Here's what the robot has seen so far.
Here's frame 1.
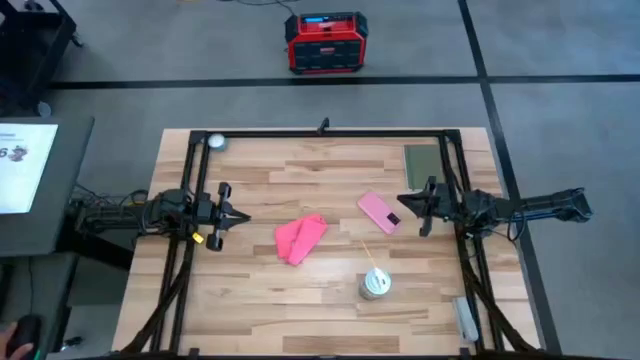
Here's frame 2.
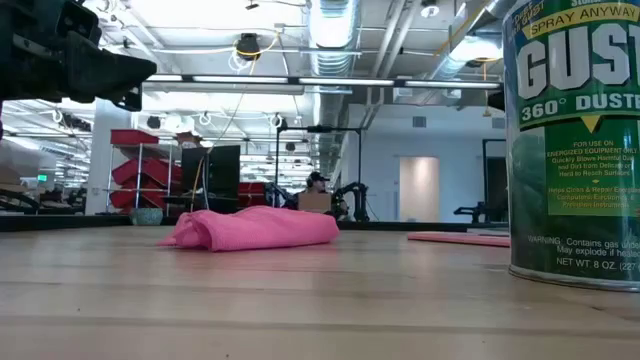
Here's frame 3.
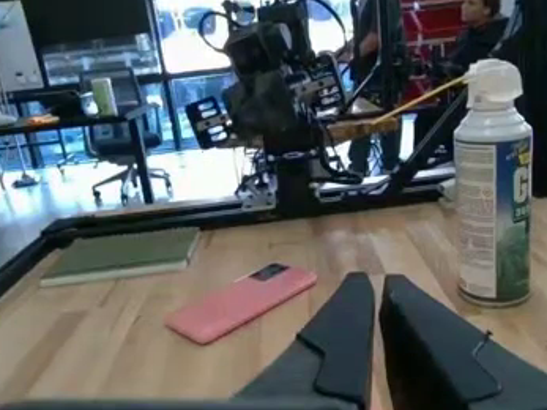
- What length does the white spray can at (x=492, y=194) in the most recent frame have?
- about 21.4 cm
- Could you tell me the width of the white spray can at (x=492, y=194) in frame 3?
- about 6.2 cm
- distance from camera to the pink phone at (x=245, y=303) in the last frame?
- about 51.8 cm
